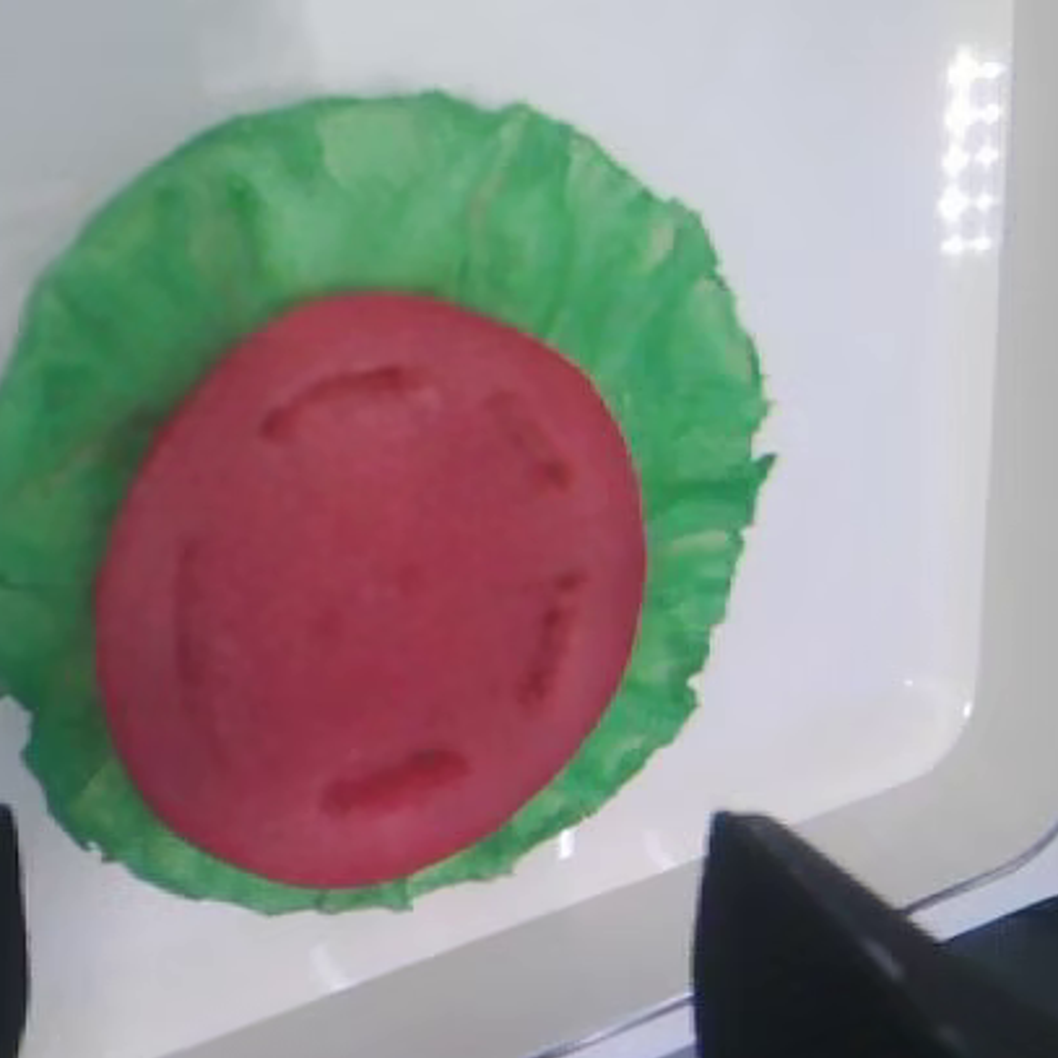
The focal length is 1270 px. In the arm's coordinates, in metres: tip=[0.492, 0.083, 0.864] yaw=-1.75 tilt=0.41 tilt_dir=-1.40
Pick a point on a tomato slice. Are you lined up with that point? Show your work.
Tomato slice: at (370, 586)
Where the gripper would land: (204, 689)
Offset right in the image ≈ 0.024 m
Offset up in the image ≈ 0.012 m
Image right, in the arm's axes = (cos(yaw), sin(yaw)) = (cos(-1.75), sin(-1.75)) = (-0.178, -0.984)
Image up, in the arm's axes = (-sin(yaw), cos(yaw)) = (0.984, -0.178)
Move = offset right · image right + offset up · image up = 0.024 · (-0.178, -0.984) + 0.012 · (0.984, -0.178) = (0.008, -0.026) m
Target = tip + move = (0.492, 0.083) + (0.008, -0.026) = (0.500, 0.057) m
Length of the move = √(0.008² + (-0.026)²) = 0.027 m
Lined up (within 0.02 m)? 0.027 ≥ 0.02, so no
